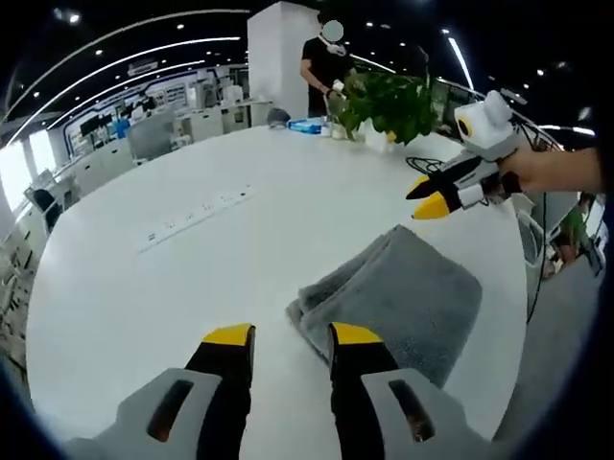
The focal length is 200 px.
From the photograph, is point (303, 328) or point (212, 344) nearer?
point (212, 344)

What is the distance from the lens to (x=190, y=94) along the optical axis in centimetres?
250.4

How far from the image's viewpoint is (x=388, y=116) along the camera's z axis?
50.2 centimetres

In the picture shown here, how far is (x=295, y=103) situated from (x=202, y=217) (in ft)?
9.674

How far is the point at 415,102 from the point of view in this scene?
0.453 meters

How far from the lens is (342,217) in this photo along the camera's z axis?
0.341 metres

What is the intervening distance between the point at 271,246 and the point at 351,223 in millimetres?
137

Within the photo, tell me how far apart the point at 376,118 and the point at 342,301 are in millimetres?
560

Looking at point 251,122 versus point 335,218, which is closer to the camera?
point 335,218

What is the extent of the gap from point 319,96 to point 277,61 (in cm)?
176.1

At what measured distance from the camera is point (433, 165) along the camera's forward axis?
0.589m

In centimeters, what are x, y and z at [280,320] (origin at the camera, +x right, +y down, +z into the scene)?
(-2.1, 9.3, 20.4)

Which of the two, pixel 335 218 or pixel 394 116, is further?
pixel 394 116

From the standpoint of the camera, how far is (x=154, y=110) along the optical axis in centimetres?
193.7

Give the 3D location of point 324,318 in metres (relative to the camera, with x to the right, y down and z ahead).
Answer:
(0.024, 0.084, 0.189)

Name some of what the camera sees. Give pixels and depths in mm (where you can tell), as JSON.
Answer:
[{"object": "leafy plant", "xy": [379, 96], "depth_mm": 481}, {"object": "white table", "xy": [134, 287], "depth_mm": 217}, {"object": "white power strip", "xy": [196, 213], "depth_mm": 350}, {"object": "person", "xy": [325, 62], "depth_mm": 1111}, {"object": "grey towel", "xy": [399, 297]}]

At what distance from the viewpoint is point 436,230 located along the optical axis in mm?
320

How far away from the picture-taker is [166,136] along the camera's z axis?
65.49 inches
